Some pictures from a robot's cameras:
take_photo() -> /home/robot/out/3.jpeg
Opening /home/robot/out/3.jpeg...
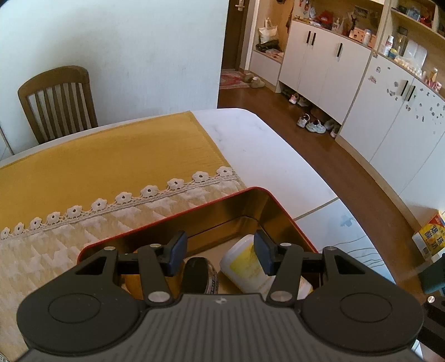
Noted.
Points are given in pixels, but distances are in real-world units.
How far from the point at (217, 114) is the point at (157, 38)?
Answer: 716 mm.
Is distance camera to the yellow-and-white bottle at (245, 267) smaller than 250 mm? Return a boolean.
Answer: True
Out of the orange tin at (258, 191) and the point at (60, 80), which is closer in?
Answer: The orange tin at (258, 191).
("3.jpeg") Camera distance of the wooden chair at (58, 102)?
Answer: 684 mm.
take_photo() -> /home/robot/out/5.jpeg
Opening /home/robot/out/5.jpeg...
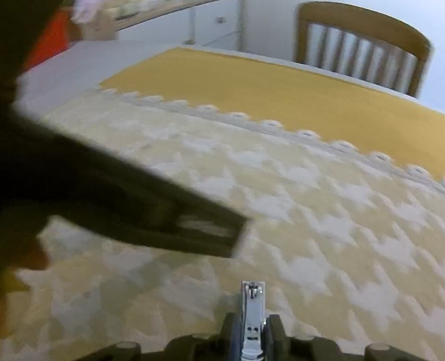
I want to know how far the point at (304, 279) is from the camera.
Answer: 188 mm.
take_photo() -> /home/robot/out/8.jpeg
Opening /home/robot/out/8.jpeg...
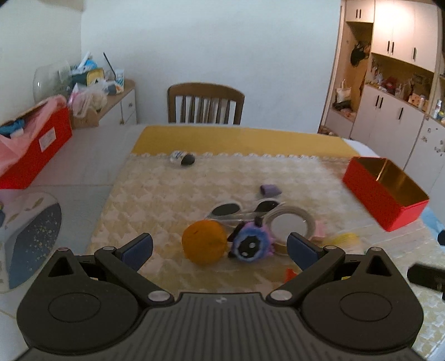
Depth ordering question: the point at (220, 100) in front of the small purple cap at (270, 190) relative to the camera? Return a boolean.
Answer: False
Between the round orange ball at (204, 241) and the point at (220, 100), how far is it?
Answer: 1026 mm.
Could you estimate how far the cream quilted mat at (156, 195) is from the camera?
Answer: 343 mm.
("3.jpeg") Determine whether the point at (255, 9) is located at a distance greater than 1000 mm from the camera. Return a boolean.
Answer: True
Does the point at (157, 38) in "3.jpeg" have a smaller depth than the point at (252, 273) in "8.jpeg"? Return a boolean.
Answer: False
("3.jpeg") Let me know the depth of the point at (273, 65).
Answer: 2172 mm.
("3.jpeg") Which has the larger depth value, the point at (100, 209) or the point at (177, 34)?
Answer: The point at (177, 34).
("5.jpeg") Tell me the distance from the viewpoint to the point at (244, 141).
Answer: 304 mm.
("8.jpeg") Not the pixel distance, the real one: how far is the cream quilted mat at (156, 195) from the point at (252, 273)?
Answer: 204 mm.
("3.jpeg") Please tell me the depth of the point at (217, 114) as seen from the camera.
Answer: 390 mm.
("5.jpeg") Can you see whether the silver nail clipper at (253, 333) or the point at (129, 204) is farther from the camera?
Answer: The silver nail clipper at (253, 333).
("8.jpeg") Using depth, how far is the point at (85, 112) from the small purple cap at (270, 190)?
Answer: 593 mm.
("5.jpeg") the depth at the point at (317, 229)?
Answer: 219 mm.
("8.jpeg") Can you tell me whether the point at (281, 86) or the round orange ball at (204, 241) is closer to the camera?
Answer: The round orange ball at (204, 241).
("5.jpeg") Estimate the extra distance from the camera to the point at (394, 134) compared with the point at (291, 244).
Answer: 109 mm.
